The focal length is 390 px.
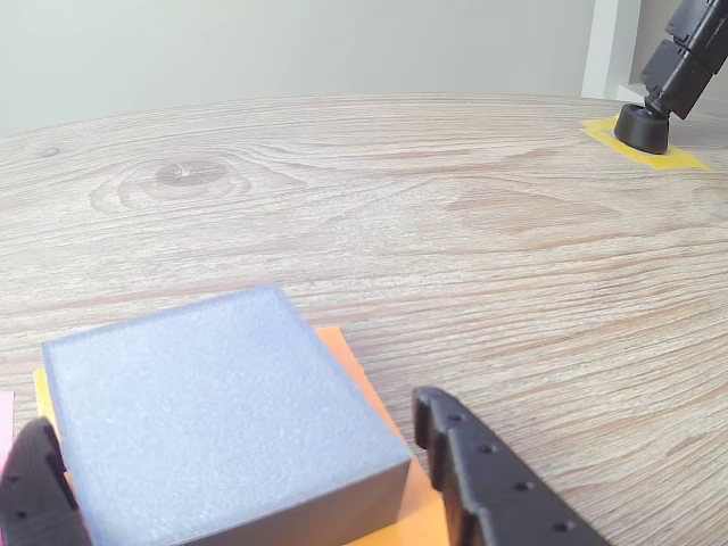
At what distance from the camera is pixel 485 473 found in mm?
88

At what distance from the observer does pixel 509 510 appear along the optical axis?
78 millimetres

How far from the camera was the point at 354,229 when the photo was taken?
268 millimetres

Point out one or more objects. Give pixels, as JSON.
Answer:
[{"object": "big grey block", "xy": [209, 415]}]
